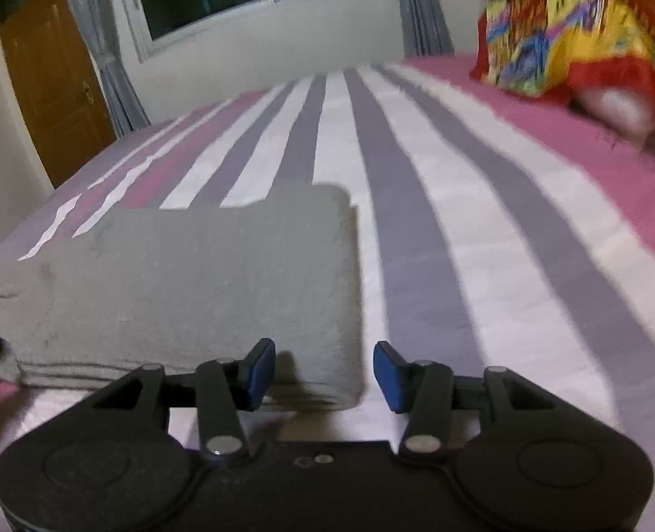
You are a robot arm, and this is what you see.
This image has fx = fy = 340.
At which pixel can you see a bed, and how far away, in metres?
[492, 242], 0.208 m

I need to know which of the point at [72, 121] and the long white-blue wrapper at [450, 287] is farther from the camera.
I don't see the long white-blue wrapper anywhere in the frame.

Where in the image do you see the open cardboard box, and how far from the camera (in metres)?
I don't see any open cardboard box in this image.

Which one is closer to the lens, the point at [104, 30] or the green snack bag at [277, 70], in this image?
I can't spot any green snack bag.

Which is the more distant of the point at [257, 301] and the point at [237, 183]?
the point at [237, 183]

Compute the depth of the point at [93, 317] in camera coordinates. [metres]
about 0.221 m

